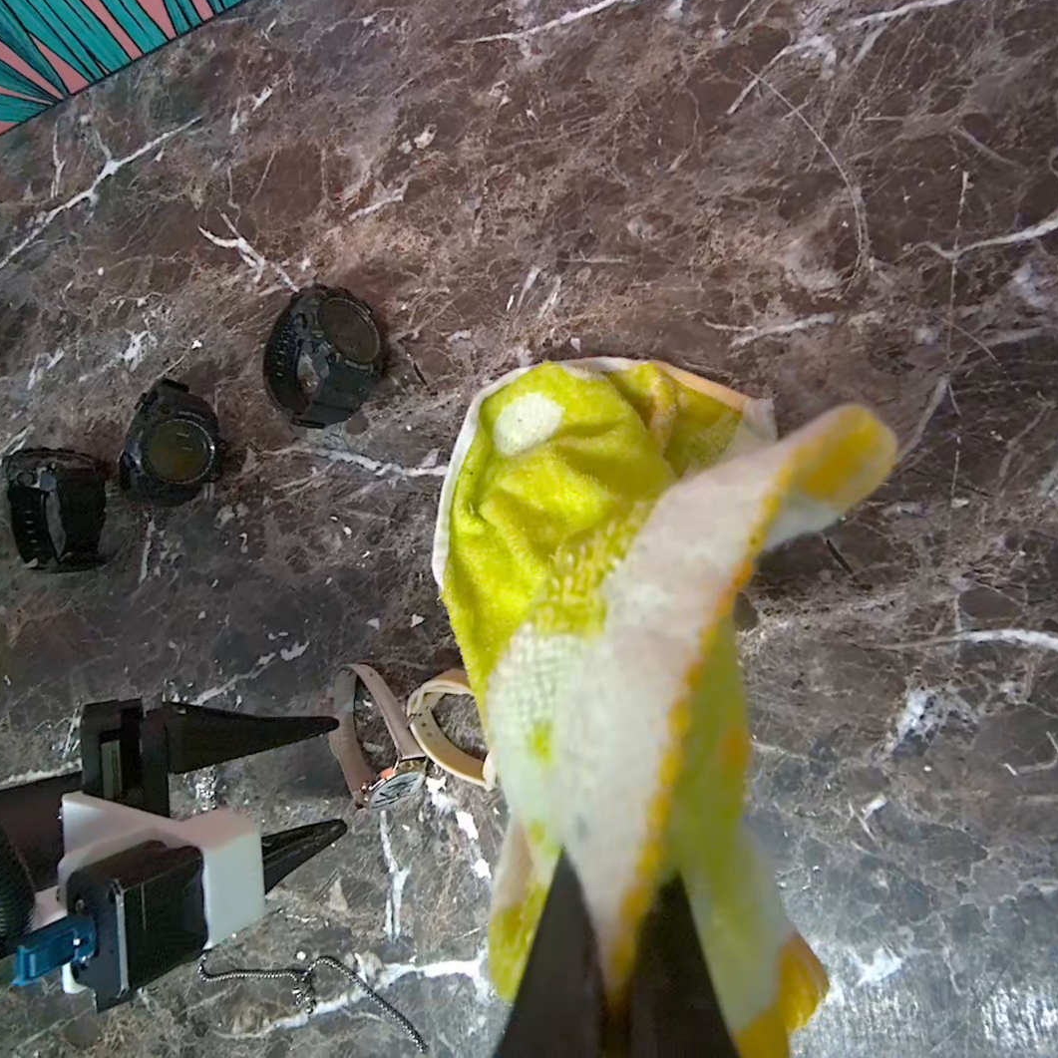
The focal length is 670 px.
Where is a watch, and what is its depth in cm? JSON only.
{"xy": [386, 786], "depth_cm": 33.7}
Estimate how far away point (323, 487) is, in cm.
40.1
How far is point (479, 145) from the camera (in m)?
0.40
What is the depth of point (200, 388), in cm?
45.4
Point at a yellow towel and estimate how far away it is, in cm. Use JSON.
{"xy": [571, 474], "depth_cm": 30.9}
